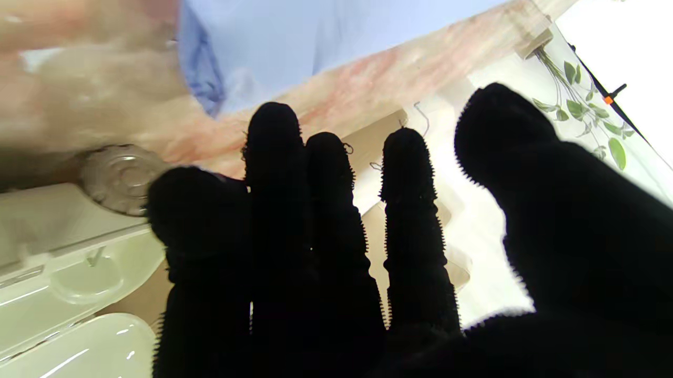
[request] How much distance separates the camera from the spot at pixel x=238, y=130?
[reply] 11.3 inches
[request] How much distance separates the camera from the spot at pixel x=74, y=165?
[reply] 7.6 inches
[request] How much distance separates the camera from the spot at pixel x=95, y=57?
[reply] 5.5 inches
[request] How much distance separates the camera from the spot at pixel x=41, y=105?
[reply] 5.6 inches
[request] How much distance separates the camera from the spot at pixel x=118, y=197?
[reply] 7.5 inches
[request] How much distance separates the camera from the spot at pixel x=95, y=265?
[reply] 10.0 inches
